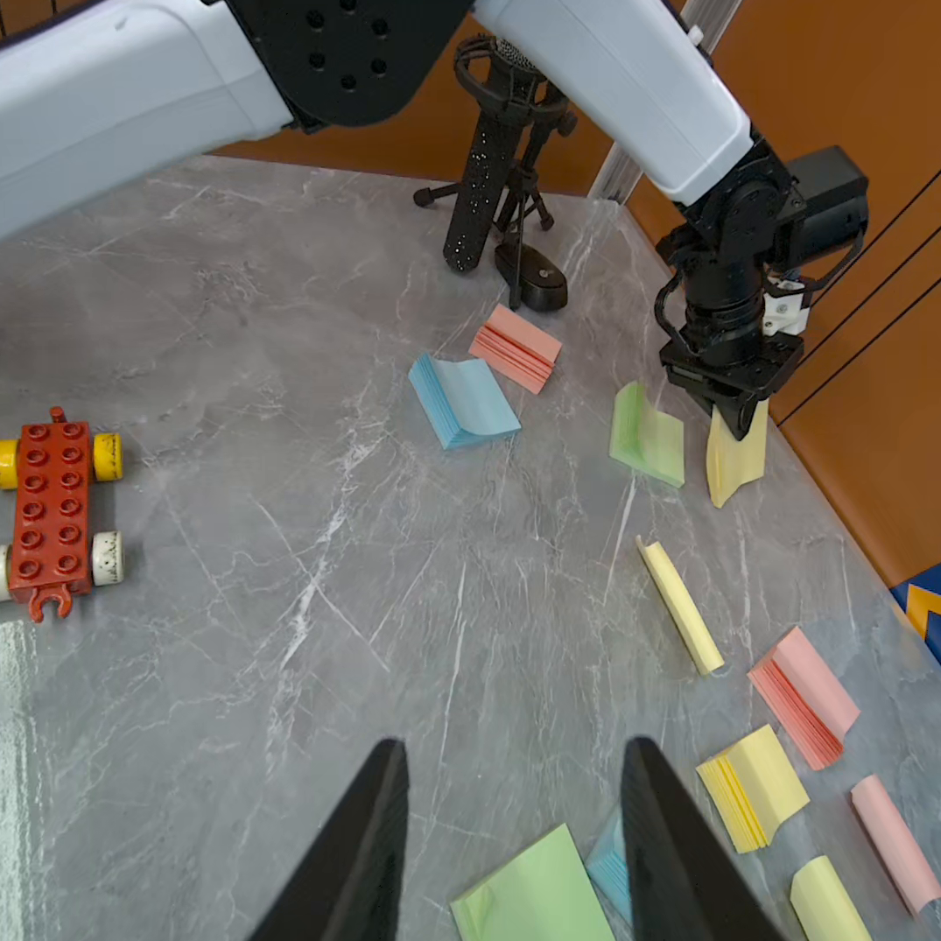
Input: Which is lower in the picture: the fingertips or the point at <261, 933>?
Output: In the picture, the point at <261, 933> appears lower than the fingertips.
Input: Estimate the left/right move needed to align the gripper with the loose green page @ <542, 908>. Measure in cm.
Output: I'd say 1.2 cm to the right.
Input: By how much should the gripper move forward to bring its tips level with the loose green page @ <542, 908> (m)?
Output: Approximately 0.116 m.
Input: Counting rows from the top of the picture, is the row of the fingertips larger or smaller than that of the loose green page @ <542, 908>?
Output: The row number is smaller for the fingertips.
